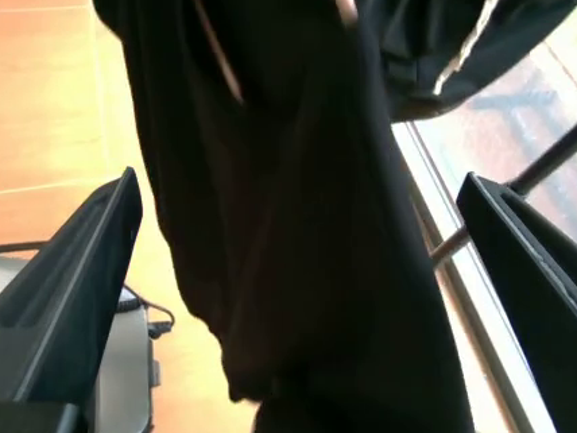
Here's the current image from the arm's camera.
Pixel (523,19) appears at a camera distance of 0.579 meters.
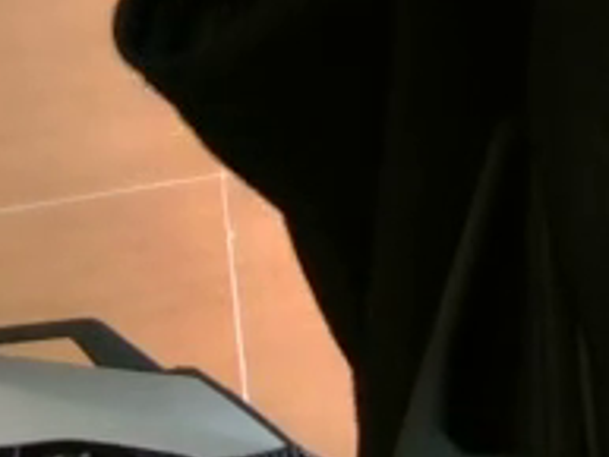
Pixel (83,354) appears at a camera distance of 1.159 meters.
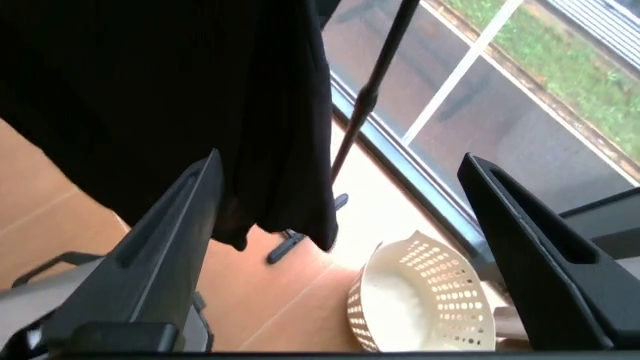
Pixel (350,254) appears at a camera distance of 1.244 meters.
